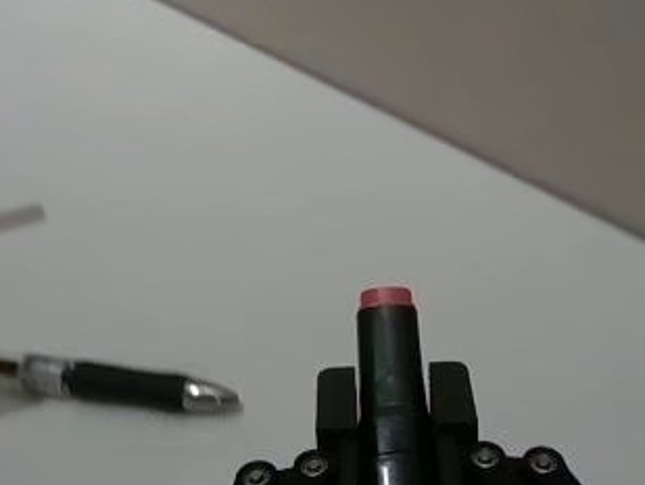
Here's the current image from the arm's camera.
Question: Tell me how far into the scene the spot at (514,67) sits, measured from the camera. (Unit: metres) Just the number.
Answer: 0.307

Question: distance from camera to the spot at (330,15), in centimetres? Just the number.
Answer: 36.9

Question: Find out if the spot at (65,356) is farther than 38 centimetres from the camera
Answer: no

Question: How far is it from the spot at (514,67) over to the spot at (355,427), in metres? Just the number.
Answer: 0.191

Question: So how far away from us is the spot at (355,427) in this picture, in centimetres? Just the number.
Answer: 16.0

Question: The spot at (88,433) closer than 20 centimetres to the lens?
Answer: no

